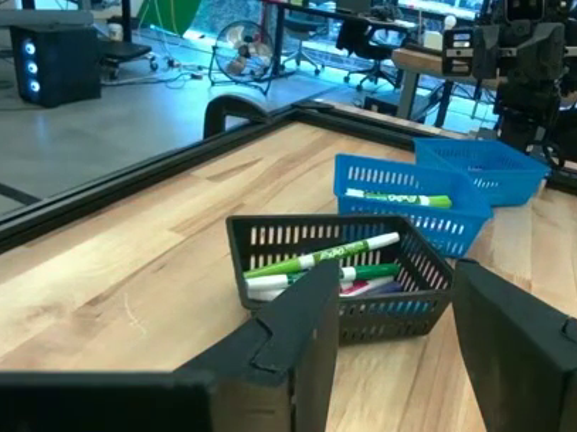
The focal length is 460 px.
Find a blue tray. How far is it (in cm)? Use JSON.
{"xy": [450, 227], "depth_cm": 43.6}
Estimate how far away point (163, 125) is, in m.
3.210
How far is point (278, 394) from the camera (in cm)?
5.3
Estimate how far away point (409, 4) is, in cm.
414.0
